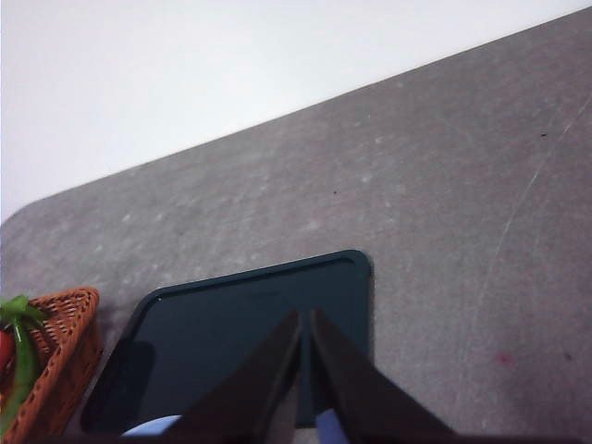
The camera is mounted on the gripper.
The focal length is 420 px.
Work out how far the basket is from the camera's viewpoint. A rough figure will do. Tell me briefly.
Along the camera's viewing axis, the basket is 37 cm out.
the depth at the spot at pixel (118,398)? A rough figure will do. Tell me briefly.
Looking through the camera, the spot at pixel (118,398) is about 38 cm away.
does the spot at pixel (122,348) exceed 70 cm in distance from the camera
no
